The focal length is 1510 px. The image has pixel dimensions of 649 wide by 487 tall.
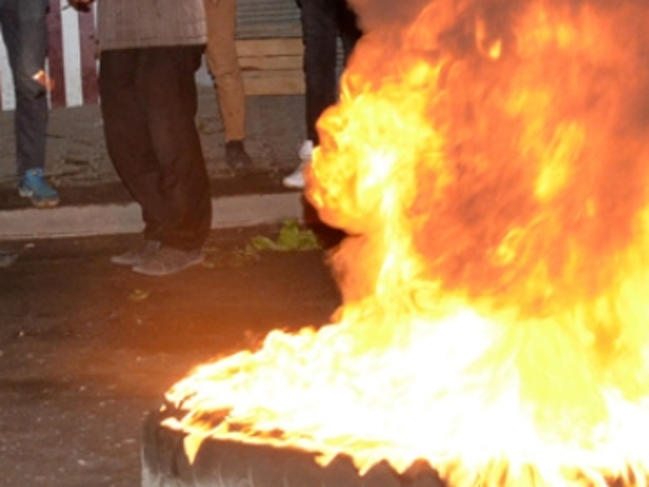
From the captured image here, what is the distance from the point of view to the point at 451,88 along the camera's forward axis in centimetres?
410

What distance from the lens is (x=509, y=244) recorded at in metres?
3.88

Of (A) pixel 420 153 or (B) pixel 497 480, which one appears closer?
(B) pixel 497 480

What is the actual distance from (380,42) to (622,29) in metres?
0.75

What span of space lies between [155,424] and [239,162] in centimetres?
684

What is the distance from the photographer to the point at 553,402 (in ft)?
12.3

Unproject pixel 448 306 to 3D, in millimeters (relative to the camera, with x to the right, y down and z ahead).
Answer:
(330, 167, 4025)

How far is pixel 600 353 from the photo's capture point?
3.93 m

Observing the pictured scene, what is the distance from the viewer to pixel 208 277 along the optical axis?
8.10m

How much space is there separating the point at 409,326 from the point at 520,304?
1.24 ft

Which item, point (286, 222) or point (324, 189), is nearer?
point (324, 189)

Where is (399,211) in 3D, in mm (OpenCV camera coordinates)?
(209, -89, 4242)

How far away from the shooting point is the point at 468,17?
4.04 m

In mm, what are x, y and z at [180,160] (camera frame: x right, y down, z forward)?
(-770, -445, 8200)

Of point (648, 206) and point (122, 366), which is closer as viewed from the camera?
point (648, 206)

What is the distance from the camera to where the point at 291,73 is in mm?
12841

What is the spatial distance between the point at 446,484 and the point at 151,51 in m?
5.05

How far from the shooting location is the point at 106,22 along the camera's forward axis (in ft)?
26.5

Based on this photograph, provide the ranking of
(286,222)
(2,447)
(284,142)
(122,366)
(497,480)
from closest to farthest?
(497,480) < (2,447) < (122,366) < (286,222) < (284,142)

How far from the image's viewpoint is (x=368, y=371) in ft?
13.4

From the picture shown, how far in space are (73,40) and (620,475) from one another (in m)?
9.65

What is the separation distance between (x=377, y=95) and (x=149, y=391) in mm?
2158

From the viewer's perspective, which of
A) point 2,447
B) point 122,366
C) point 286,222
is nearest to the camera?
point 2,447
